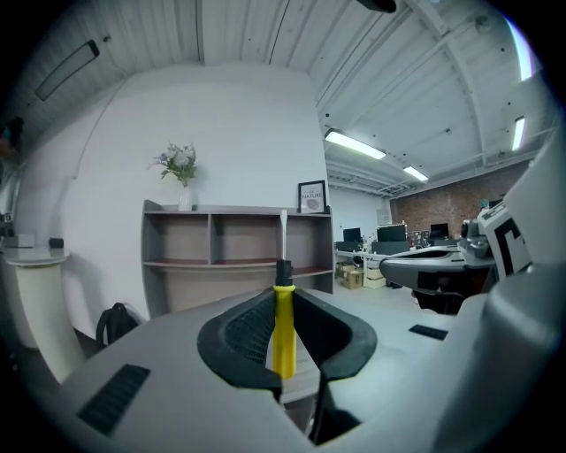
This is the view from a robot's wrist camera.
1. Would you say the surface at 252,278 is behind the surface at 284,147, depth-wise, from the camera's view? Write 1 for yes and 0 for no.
0
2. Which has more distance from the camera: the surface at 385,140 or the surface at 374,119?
surface at 385,140
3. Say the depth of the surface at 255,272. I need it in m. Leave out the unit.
0.67
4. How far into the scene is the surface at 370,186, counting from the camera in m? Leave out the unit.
4.08
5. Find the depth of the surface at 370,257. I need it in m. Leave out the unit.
2.59
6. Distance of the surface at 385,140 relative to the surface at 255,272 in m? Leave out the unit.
3.15
